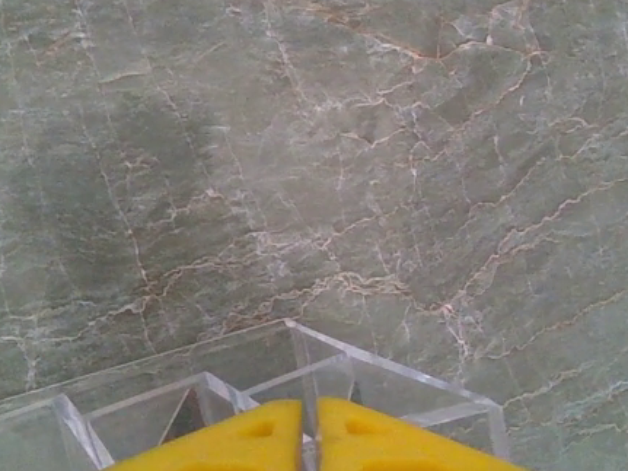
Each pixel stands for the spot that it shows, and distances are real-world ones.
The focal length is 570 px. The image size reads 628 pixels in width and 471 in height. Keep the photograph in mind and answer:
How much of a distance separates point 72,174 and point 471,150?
109mm

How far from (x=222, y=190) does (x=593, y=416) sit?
0.145 metres

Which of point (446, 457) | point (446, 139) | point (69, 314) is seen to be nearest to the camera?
point (446, 457)

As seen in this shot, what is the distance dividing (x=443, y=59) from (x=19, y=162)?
114 millimetres

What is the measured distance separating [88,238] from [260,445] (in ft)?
0.282

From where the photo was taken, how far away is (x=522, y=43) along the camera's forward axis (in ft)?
0.539

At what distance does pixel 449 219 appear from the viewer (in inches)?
6.56

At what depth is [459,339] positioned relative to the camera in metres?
0.174

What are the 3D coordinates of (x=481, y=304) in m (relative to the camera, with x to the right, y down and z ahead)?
(0.051, 0.021, 0.174)

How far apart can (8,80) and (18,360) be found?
68 millimetres

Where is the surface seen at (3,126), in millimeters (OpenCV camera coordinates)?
(-73, -26, 131)

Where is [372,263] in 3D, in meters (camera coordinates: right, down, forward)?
(0.016, 0.008, 0.162)

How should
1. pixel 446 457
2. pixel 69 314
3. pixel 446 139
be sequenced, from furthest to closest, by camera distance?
pixel 446 139, pixel 69 314, pixel 446 457

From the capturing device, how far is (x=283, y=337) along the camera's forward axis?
15.8 centimetres

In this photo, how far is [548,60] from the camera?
0.167 metres

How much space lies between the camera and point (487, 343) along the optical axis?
0.177 metres

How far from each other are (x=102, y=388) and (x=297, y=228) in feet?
0.214

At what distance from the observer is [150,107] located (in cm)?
13.9

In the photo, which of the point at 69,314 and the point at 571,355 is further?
the point at 571,355

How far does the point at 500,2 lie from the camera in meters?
0.160

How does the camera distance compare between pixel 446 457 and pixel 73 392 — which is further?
pixel 73 392

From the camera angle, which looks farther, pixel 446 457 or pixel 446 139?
pixel 446 139

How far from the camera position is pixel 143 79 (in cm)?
13.8
